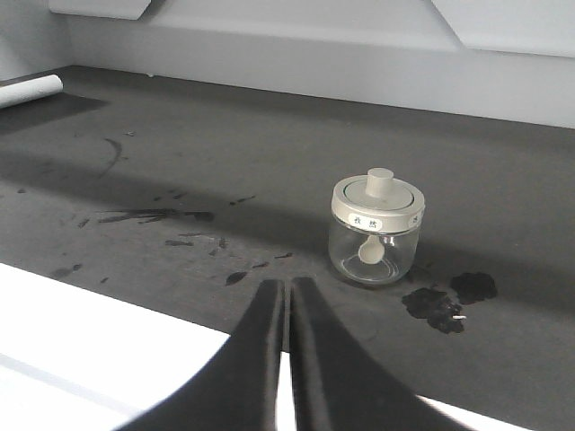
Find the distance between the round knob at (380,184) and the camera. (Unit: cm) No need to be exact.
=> The camera is 38 cm from the round knob at (380,184).
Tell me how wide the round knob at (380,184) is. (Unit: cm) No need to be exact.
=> Close to 2 cm.
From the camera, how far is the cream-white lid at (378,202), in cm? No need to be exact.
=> Looks like 38 cm.
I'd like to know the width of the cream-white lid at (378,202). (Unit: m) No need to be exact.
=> Looks like 0.08 m.
